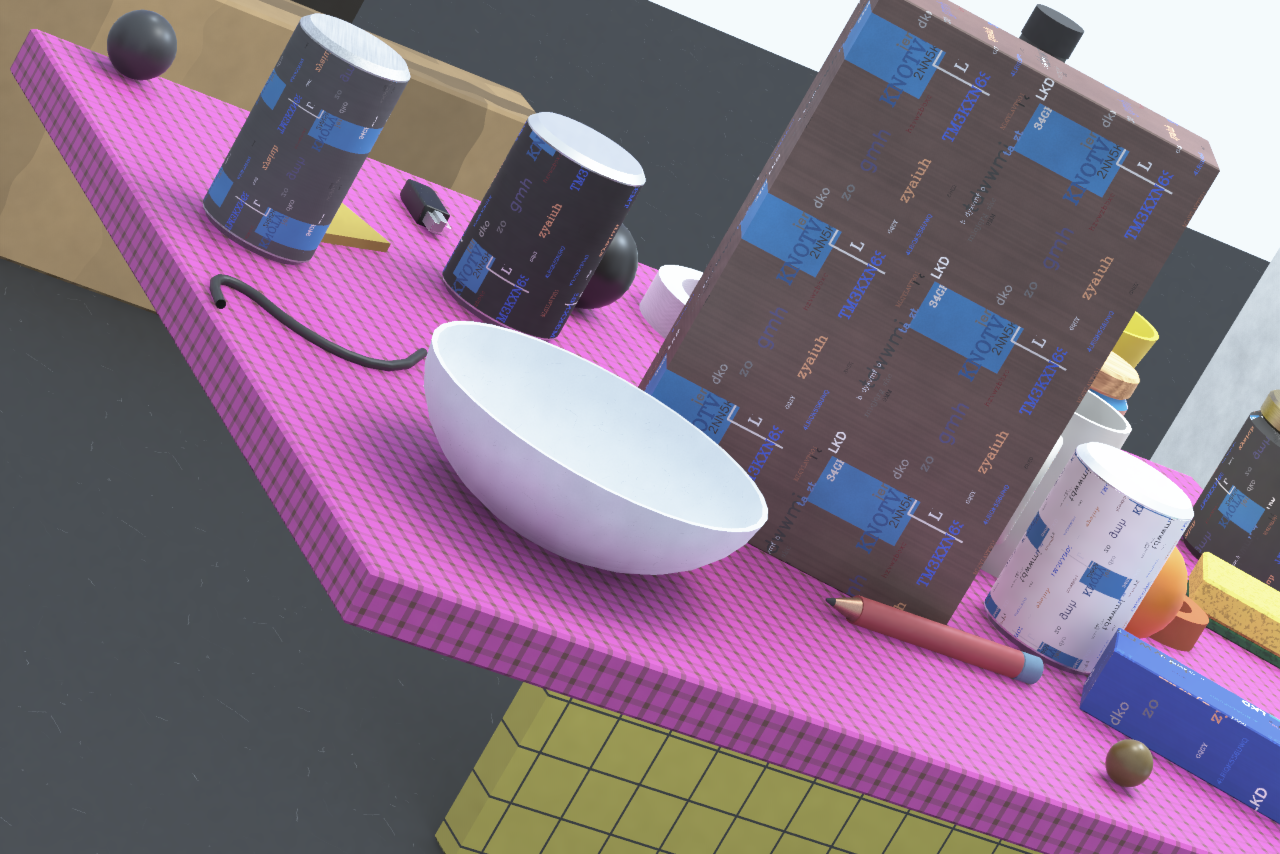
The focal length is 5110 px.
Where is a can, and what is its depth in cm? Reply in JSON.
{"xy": [543, 226], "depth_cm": 280.5}
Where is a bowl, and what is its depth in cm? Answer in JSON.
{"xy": [591, 443], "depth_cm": 263.9}
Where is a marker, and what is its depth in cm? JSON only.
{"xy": [939, 638], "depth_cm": 269.9}
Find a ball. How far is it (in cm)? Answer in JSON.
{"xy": [1129, 763], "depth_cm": 265.4}
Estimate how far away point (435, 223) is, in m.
2.917
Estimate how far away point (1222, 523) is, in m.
3.140
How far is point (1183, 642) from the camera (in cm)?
295.2
